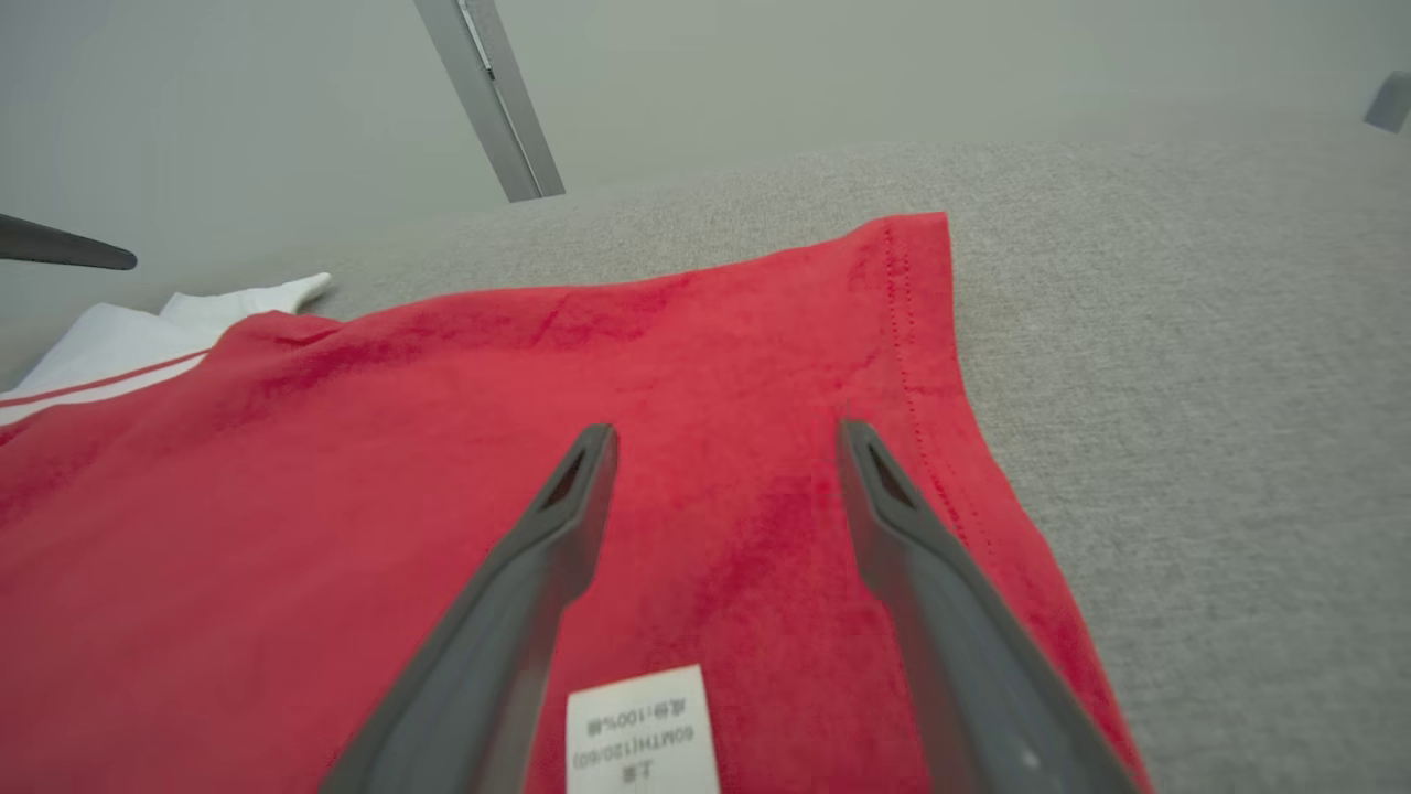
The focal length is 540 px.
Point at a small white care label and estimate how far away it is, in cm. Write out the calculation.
Pixel: (639, 720)
Opposite edges: (567, 729), (710, 729)
Size in the image = 710 - 567 = 143 px
True size ≈ 2.7 cm
Depth = focal length · true size / size in the image = 540 · 2.7 / 143 = 10.2 cm
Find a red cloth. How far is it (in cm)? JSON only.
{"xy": [257, 511], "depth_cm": 16.1}
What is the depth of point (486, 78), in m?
0.57
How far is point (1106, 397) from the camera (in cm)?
14.1
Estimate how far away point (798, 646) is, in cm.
10.4
